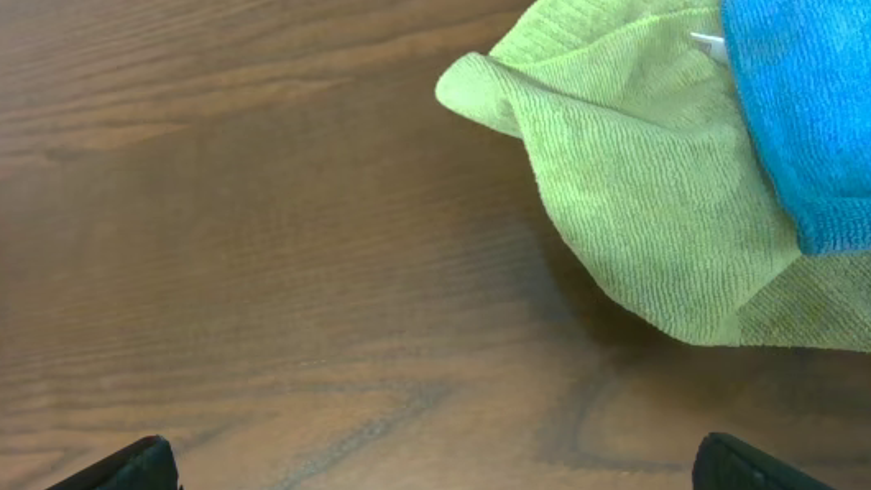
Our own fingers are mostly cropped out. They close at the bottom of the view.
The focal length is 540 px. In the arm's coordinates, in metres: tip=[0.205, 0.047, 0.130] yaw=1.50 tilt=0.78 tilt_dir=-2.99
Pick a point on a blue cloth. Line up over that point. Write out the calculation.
Blue cloth: pixel (843, 51)
Where the gripper would land: (501, 468)
Gap right in the picture ≈ 0.136 m
Gap up in the picture ≈ 0.145 m
Picture right, in the arm's axes = (cos(yaw), sin(yaw)) = (cos(1.50), sin(1.50)) = (0.071, 0.997)
Picture up, in the arm's axes = (-sin(yaw), cos(yaw)) = (-0.997, 0.071)
Move = gap right × picture right + gap up × picture up = 0.136 × (0.071, 0.997) + 0.145 × (-0.997, 0.071) = (-0.135, 0.146) m
Goal = tip + move = (0.205, 0.047) + (-0.135, 0.146) = (0.070, 0.193) m
Distance to move = √((-0.135)² + 0.146²) = 0.199 m
Already lined up (within 0.02 m)? 0.199 ≥ 0.02, so no
